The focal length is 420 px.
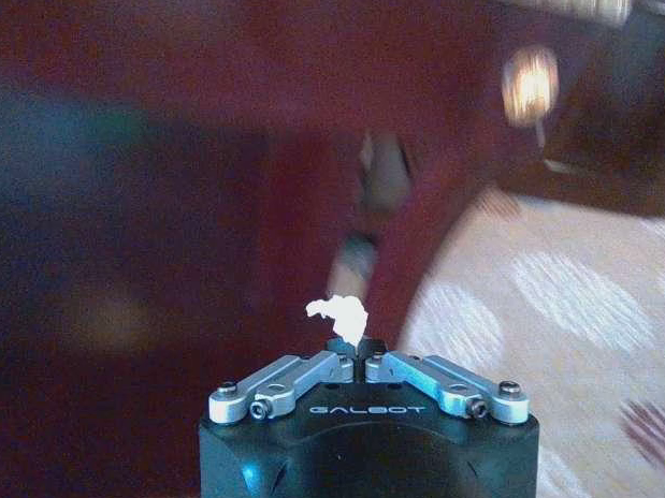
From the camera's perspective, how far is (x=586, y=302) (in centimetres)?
135.1

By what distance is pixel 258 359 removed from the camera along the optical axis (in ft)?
2.817

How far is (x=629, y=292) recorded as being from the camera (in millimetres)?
1444

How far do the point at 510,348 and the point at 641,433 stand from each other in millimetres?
329

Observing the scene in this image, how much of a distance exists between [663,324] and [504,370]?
686 millimetres

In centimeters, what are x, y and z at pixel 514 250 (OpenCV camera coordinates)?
(66.8, 0.6, 154.2)

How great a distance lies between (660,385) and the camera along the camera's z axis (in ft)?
3.618

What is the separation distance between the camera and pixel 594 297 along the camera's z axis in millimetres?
1383

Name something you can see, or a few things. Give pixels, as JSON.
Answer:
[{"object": "white scrap", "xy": [337, 309]}]

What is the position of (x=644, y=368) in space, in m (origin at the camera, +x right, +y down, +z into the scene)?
(0.856, 0.330, 1.142)

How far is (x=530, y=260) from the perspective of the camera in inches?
59.22

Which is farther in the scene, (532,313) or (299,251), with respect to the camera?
(532,313)

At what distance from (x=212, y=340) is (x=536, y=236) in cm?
134.4

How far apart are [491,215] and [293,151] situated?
1249mm

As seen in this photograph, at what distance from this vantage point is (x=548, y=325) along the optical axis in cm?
122.1

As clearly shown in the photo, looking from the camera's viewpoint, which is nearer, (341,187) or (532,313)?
(341,187)

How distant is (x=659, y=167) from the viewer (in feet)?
6.123

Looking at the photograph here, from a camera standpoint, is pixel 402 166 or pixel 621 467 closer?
pixel 621 467
